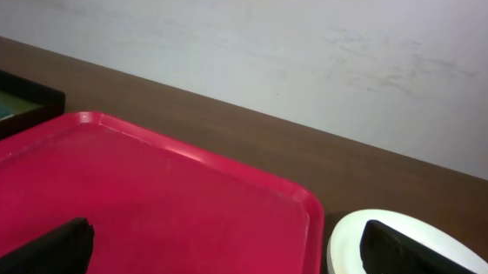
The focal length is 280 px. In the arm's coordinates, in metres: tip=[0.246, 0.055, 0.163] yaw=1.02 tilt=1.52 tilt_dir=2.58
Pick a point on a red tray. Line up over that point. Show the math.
Red tray: pixel (203, 222)
Going straight down, the gripper lands: below the picture
Error right in the picture ≈ 0.003 m
Error up in the picture ≈ 0.169 m
Picture right, in the arm's axes = (cos(yaw), sin(yaw)) = (cos(1.02), sin(1.02)) = (0.523, 0.852)
Picture up, in the arm's axes = (-sin(yaw), cos(yaw)) = (-0.852, 0.523)
Move = error right × picture right + error up × picture up = 0.003 × (0.523, 0.852) + 0.169 × (-0.852, 0.523) = (-0.142, 0.091) m
Target = tip + move = (0.246, 0.055) + (-0.142, 0.091) = (0.104, 0.146) m
Length of the move = √((-0.142)² + 0.091²) = 0.169 m
Lined up before moving (within 0.02 m)? 0.169 ≥ 0.02, so no
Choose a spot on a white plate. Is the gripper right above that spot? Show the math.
White plate: pixel (346, 273)
Going straight down, the gripper lands: below the picture
Error right in the picture ≈ 0.155 m
Error up in the picture ≈ 0.121 m
Picture right, in the arm's axes = (cos(yaw), sin(yaw)) = (cos(1.02), sin(1.02)) = (0.523, 0.852)
Picture up, in the arm's axes = (-sin(yaw), cos(yaw)) = (-0.852, 0.523)
Move = error right × picture right + error up × picture up = 0.155 × (0.523, 0.852) + 0.121 × (-0.852, 0.523) = (-0.022, 0.195) m
Target = tip + move = (0.246, 0.055) + (-0.022, 0.195) = (0.224, 0.250) m
Length of the move = √((-0.022)² + 0.195²) = 0.196 m
Lined up (within 0.02 m)? 0.196 ≥ 0.02, so no
